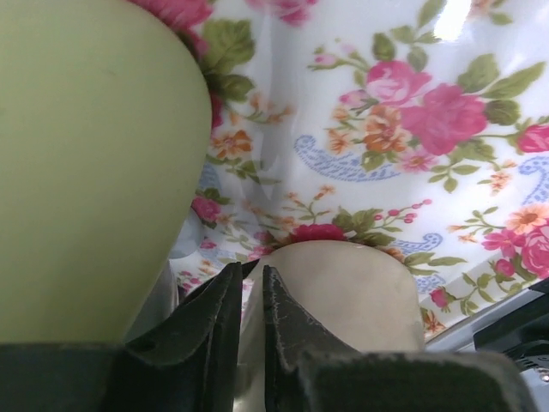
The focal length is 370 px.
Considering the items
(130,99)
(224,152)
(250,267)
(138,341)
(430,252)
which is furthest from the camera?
(250,267)

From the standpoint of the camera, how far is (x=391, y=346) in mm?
136

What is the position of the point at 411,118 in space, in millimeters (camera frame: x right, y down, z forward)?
(43, -28, 117)

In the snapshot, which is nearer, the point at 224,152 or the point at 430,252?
the point at 224,152

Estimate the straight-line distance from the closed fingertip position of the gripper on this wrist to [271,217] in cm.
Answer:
3.0

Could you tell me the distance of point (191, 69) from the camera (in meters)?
0.108

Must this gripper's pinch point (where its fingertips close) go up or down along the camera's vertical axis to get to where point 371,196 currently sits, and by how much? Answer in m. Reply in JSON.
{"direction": "up", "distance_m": 0.029}

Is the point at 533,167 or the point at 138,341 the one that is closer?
the point at 138,341

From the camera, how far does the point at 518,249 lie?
0.500 feet

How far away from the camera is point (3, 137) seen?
80 millimetres

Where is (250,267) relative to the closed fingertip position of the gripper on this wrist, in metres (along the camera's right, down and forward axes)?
(-0.003, 0.007, 0.048)

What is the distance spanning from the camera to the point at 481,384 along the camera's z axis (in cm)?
3.1

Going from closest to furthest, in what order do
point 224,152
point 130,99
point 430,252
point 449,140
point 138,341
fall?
point 138,341 < point 130,99 < point 449,140 < point 224,152 < point 430,252

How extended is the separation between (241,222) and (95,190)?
9.2cm

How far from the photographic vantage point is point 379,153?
0.425 feet

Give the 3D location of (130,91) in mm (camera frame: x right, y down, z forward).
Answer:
(-37, -29, 94)

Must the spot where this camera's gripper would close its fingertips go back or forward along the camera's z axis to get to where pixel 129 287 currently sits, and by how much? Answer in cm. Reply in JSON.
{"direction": "back", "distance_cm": 5.4}

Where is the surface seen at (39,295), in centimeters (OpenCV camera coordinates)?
(-5.2, 2.0, 8.0)

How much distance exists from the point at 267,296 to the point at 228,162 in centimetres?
6.3

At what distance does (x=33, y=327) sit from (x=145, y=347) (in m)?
0.031

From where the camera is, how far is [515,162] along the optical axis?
0.402ft

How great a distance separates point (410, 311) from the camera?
5.97 inches

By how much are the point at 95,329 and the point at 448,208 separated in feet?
0.421

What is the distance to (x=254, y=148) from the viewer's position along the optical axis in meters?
0.138

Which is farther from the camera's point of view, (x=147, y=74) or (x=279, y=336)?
(x=147, y=74)

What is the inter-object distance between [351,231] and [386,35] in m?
0.089
